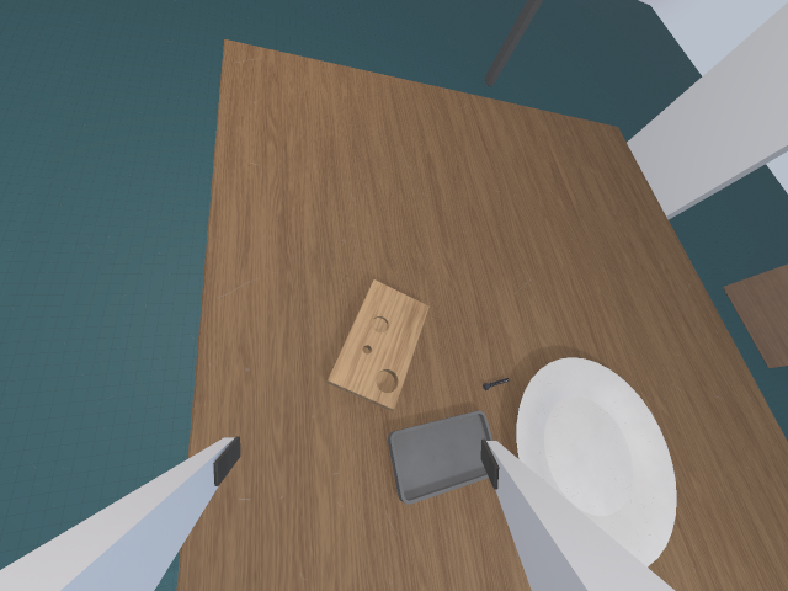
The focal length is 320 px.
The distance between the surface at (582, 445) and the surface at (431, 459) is 213 millimetres.
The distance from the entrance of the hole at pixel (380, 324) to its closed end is 6 millimetres.
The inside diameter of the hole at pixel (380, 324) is 21 millimetres.
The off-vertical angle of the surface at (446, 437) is 90°.
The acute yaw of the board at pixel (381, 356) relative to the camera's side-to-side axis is 70°.
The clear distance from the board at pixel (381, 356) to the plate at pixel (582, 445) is 146 millimetres.
